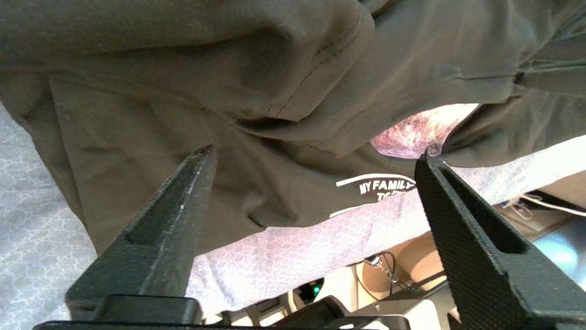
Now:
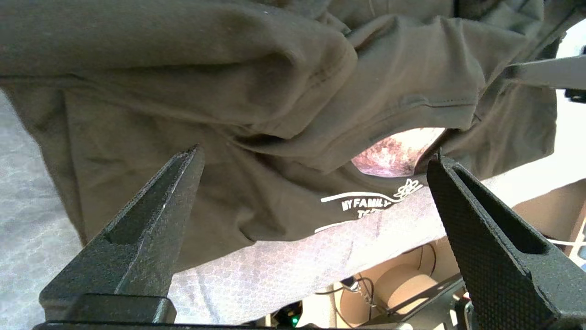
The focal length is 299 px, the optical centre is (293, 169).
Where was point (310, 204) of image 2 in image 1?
[324, 188]
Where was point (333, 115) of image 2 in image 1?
[348, 93]
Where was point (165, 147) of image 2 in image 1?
[164, 133]
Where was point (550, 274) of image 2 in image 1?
on the gripper
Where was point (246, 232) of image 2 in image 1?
[255, 218]
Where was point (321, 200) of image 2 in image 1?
[336, 183]
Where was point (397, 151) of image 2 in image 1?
[422, 127]
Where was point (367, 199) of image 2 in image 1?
[387, 181]
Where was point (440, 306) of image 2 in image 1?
hidden
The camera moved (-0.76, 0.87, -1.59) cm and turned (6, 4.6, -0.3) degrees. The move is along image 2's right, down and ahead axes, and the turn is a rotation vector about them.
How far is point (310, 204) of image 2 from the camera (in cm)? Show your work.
Same point in image 1: (324, 188)
Lens distortion: small
Without the rotation = (324, 188) rotated by (-6, -4.6, 0.3) degrees = (300, 220)
Parallax in y = 220 − 204 = 16 px
Pixels from centre = 220 − 169 = 51 px
Depth = (focal length × move down − pixels from centre × move ahead) / parallax = (299 × 0.87 − 51 × (-1.59)) / 16 = (260.13 − (-81.09)) / 16 = 341.22 / 16 = 21.3 cm
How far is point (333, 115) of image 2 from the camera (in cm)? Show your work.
Same point in image 1: (348, 93)
Lens distortion: small
Without the rotation = (348, 93) rotated by (-6, -4.6, 0.3) degrees = (323, 126)
Parallax in y = 126 − 115 = 11 px
Pixels from centre = 126 − 169 = -43 px
Depth = (focal length × move down − pixels from centre × move ahead) / parallax = (299 × 0.87 − (-43) × (-1.59)) / 11 = (260.13 − 68.37) / 11 = 191.76 / 11 = 17.4 cm
